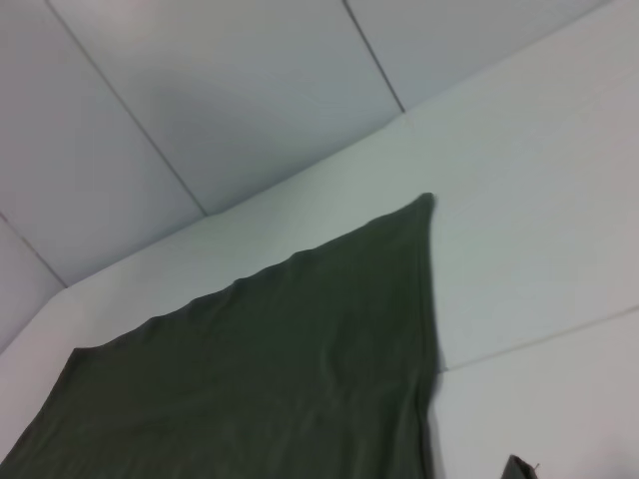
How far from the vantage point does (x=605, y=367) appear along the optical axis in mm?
336

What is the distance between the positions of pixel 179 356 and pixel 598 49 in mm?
598

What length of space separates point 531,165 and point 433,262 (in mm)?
145

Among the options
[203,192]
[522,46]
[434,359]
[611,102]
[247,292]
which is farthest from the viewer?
[203,192]

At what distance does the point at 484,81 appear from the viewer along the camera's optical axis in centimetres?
84.9

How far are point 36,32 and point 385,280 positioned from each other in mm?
698

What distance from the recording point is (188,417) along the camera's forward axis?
20.79 inches

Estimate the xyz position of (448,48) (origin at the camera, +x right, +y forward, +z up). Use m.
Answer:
(0.172, 0.845, 0.269)

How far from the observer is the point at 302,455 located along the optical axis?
0.41m

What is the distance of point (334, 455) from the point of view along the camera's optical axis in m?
0.39

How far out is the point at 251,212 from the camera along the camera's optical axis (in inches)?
36.85

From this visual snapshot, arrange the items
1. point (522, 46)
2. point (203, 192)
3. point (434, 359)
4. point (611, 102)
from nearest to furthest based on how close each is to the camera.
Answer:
point (434, 359) → point (611, 102) → point (522, 46) → point (203, 192)

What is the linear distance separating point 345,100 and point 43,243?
2.110 ft

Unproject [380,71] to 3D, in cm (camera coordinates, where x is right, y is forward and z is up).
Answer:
(8.0, 87.2, 24.5)

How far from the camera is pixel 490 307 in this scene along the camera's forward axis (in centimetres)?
43.0

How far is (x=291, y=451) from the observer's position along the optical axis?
1.361 ft

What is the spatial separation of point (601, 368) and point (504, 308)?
0.09 m

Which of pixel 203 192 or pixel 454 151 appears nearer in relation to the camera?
pixel 454 151

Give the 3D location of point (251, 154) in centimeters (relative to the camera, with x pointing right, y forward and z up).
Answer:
(-11.8, 96.7, 14.0)

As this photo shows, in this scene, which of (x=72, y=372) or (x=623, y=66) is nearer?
(x=623, y=66)

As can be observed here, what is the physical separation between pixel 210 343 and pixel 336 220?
210mm

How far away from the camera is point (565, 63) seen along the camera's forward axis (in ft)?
2.44

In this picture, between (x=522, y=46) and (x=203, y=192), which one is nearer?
(x=522, y=46)
